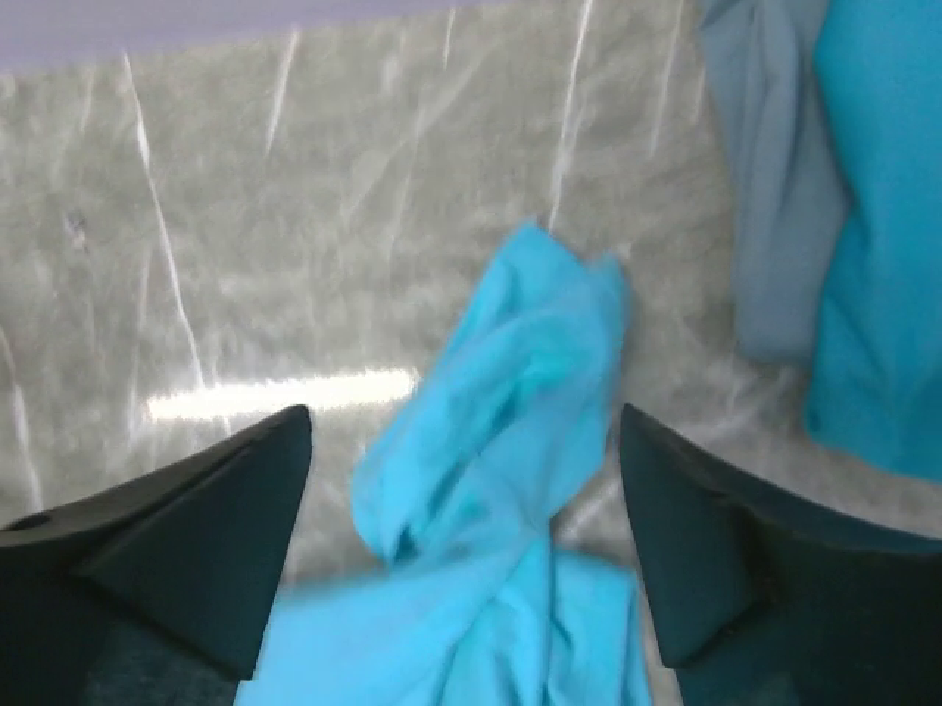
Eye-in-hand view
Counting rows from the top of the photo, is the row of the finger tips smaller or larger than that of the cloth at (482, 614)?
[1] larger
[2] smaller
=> 2
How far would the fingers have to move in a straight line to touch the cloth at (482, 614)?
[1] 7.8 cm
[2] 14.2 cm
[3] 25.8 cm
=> 2
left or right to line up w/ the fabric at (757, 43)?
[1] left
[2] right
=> 2
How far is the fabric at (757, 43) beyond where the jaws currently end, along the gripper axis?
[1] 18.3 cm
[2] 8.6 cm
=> 1
